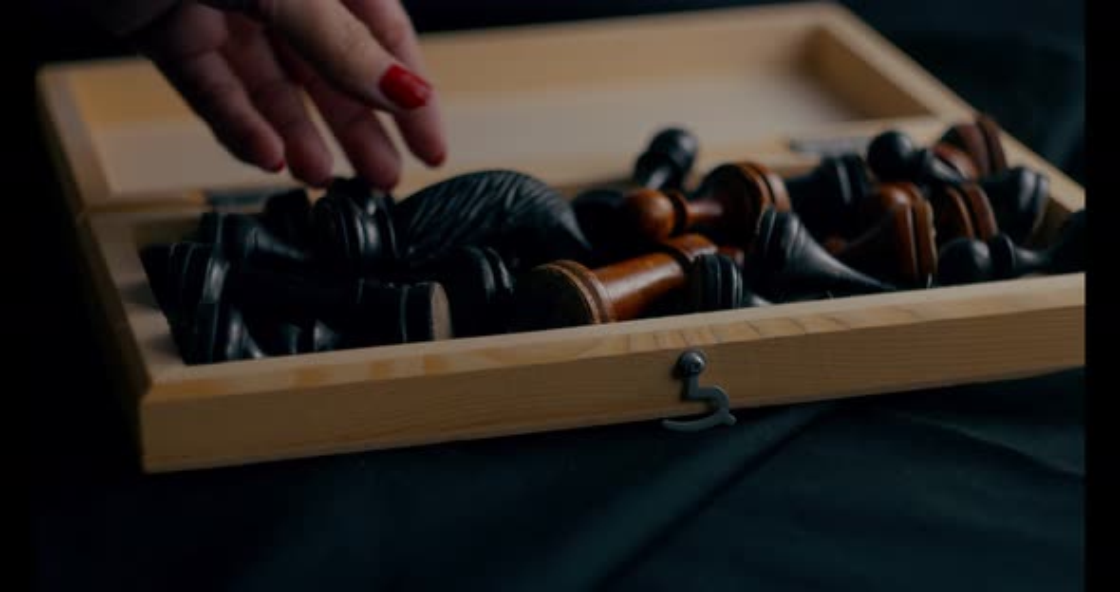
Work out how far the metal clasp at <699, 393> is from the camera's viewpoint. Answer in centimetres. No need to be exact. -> ~70 cm
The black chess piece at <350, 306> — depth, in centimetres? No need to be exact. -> ~71 cm
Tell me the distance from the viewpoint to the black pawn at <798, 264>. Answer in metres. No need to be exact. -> ~0.74 m
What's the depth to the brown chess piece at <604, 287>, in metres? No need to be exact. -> ~0.71 m
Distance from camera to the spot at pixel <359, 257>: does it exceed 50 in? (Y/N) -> N
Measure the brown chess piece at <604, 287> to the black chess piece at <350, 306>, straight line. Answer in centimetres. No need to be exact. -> ~7 cm
